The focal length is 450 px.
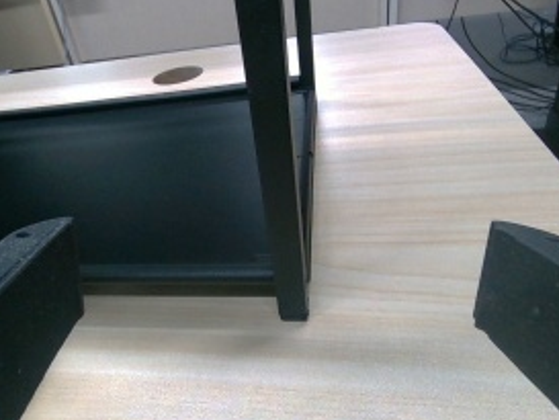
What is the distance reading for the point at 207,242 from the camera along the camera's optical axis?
12.8 centimetres

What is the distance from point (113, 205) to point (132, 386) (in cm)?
6.9

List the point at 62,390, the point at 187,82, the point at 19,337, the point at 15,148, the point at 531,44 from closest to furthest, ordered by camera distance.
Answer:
the point at 19,337 → the point at 62,390 → the point at 15,148 → the point at 187,82 → the point at 531,44

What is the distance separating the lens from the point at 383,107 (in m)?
0.208

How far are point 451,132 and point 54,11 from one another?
45.80 inches

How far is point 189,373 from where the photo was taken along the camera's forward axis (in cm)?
10.1

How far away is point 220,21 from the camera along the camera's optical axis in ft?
3.532

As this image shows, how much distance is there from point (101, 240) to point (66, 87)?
0.695 ft

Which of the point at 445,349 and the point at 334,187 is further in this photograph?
the point at 334,187

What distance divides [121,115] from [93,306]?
0.124 meters

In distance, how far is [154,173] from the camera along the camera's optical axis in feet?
0.539

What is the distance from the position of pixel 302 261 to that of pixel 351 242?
0.038 meters

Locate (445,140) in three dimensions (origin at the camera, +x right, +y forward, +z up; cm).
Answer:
(6.3, 17.8, 2.7)

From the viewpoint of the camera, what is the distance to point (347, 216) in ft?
0.474

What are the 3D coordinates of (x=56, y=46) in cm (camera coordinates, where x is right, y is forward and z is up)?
(-58.2, 110.0, 42.7)

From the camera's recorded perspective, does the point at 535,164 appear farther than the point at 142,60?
No

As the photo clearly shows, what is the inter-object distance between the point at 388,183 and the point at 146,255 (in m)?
0.085

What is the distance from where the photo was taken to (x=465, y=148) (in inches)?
6.74

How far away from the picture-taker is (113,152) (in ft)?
0.599

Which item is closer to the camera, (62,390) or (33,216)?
(62,390)

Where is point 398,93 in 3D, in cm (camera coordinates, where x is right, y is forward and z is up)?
(5.7, 22.1, 5.6)

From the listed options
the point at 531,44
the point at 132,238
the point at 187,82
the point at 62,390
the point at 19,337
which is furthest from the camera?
the point at 531,44

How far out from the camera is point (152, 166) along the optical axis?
0.553 ft
